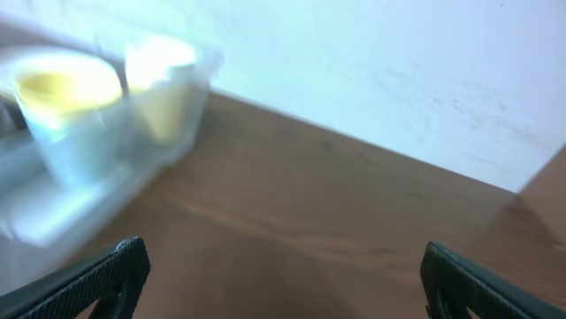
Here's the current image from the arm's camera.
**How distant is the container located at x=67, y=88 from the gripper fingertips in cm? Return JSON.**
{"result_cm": 32.3}

